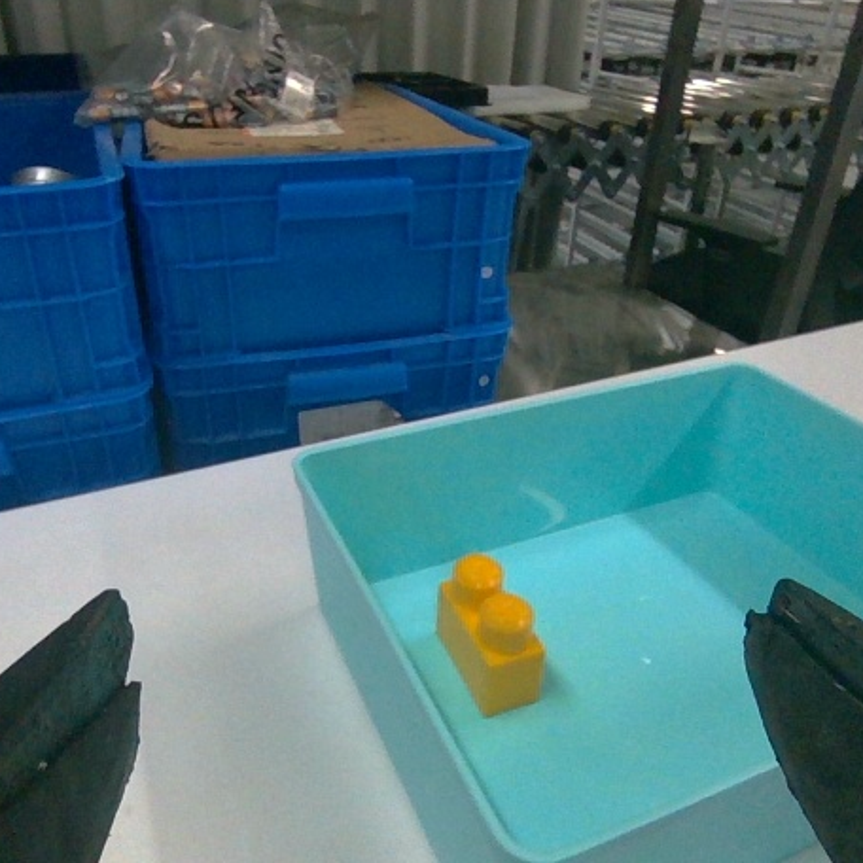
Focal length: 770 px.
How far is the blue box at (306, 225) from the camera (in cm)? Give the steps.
Actual size ≈ 30.1 cm
Edges: (138, 244), (513, 202)
Size in pixels = √((513 - 138)² + (244 - 202)²) = 377 px
Distance from the camera = focal length × actual size / size in pixels = 770 × 30.1 / 377 = 61.5 cm
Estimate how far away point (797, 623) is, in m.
0.09
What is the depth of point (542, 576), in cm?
46.1
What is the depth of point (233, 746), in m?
0.36
